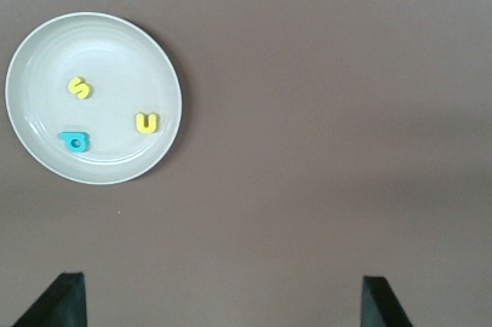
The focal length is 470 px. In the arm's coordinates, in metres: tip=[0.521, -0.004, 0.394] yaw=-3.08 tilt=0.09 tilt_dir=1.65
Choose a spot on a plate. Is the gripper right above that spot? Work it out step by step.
Plate: at (92, 89)
Going straight down, the gripper lands at: (245, 98)
Error right in the image ≈ -0.177 m
Error up in the image ≈ 0.015 m
Image right, in the arm's axes = (cos(yaw), sin(yaw)) = (cos(-3.08), sin(-3.08)) = (-0.998, -0.062)
Image up, in the arm's axes = (-sin(yaw), cos(yaw)) = (0.062, -0.998)
Move = error right × image right + error up × image up = -0.177 × (-0.998, -0.062) + 0.015 × (0.062, -0.998) = (0.178, -0.004) m
Target = tip + move = (0.521, -0.004) + (0.178, -0.004) = (0.699, -0.008) m
Distance to move = √(0.178² + (-0.004)²) = 0.178 m
Lined up (within 0.02 m)? 0.178 ≥ 0.02, so no
